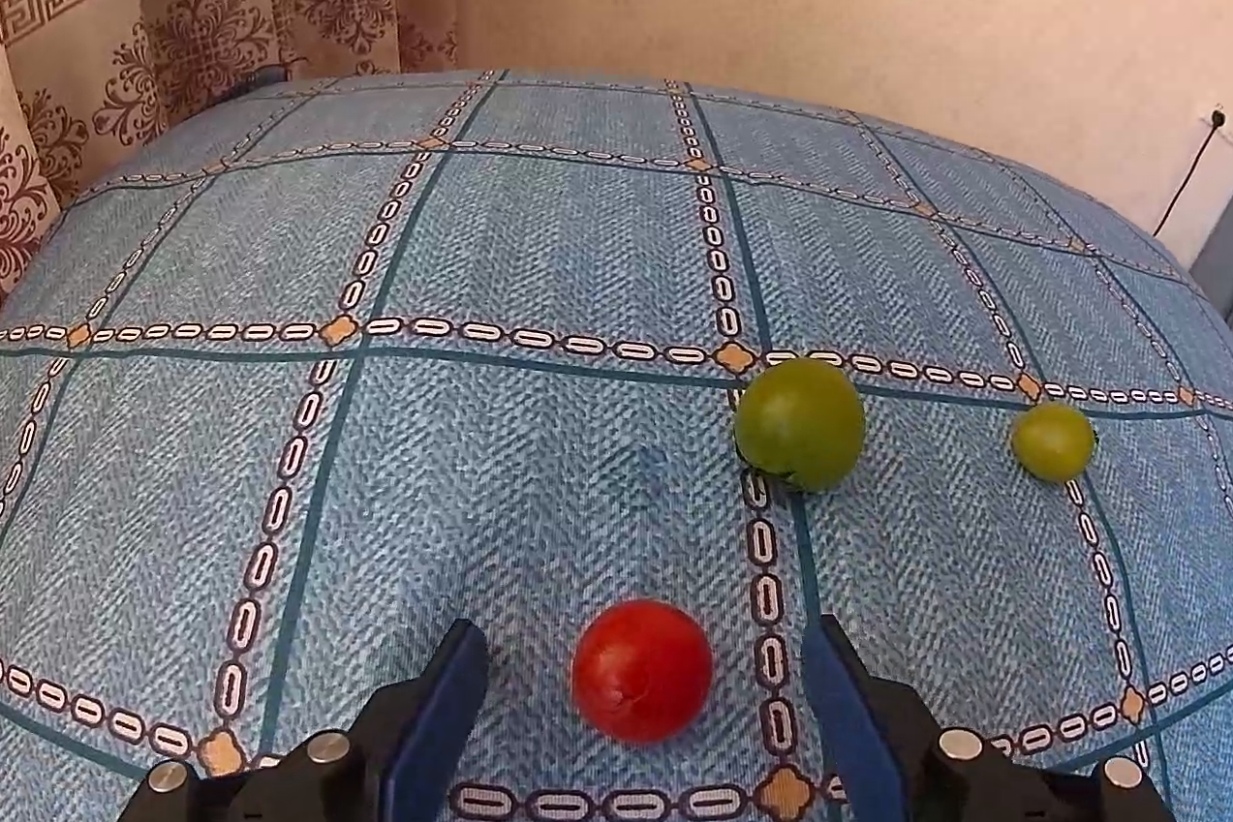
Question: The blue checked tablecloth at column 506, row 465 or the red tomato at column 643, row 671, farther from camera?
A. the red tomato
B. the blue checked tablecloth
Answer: B. the blue checked tablecloth

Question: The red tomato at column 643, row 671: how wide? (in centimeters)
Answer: 2.8 centimeters.

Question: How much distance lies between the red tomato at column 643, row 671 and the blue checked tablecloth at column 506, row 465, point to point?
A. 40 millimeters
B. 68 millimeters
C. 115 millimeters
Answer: B. 68 millimeters

